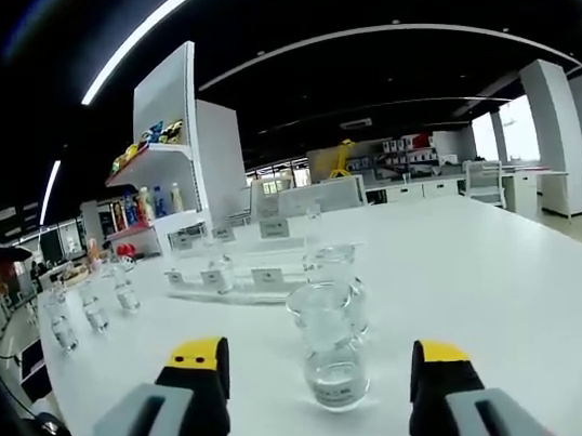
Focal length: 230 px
Question: distance from the surface at [156, 327] to the surface at [336, 377]? In centimeters, please. No need to be exact.
Answer: 31 cm

Question: distance from the surface at [426, 194] to the surface at [233, 131]? In centimeters, please. No need to be exact.
Answer: 321 cm

Question: distance from the surface at [338, 268] to the surface at [142, 330]? In centimeters, please. No need to be exact.
Answer: 33 cm

